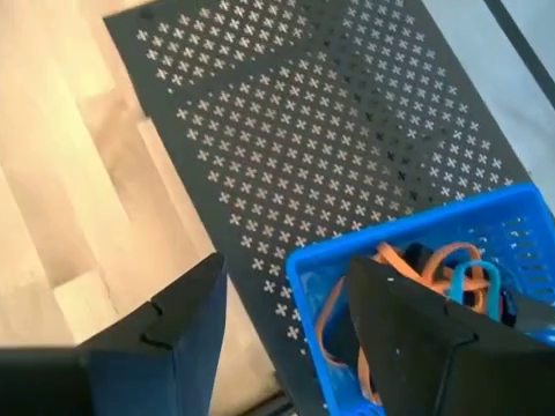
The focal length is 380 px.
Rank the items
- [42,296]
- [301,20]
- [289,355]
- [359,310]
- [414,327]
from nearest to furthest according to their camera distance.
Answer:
[414,327], [359,310], [289,355], [301,20], [42,296]

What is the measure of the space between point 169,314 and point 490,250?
25.4 centimetres

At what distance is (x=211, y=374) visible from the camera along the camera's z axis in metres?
0.081

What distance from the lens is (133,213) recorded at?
0.379m

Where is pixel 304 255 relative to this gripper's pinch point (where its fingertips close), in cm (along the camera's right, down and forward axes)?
(1.0, 0.8, 9.4)

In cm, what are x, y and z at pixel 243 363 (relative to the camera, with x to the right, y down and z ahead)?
(-3.5, 15.6, 37.5)

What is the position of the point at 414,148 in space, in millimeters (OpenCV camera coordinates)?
(98, -43, 276)

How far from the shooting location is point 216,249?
0.238 metres

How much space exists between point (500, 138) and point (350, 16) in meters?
0.145

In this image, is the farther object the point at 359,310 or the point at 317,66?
the point at 317,66

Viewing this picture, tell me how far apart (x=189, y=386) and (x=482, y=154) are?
284mm

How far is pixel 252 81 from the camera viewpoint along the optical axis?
0.263 m

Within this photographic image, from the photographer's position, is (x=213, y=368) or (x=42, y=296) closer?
(x=213, y=368)

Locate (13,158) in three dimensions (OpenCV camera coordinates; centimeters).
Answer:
(-27.1, -5.0, 36.6)

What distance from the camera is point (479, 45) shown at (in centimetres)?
152.7

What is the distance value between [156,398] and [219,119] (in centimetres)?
22.3

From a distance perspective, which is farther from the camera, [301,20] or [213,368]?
[301,20]

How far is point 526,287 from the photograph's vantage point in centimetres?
24.4

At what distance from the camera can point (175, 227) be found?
0.385m

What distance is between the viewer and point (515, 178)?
11.18 inches

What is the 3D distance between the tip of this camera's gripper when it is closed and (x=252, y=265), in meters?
0.134

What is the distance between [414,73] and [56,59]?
365 mm

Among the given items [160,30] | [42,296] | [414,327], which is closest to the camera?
[414,327]

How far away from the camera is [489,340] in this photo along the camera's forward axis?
0.063m

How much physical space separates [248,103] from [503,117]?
1.544m

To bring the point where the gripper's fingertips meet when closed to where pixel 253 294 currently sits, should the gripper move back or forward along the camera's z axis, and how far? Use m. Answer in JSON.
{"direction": "forward", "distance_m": 0.127}

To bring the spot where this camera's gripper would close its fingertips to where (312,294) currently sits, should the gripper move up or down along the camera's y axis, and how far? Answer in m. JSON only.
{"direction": "down", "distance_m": 0.037}
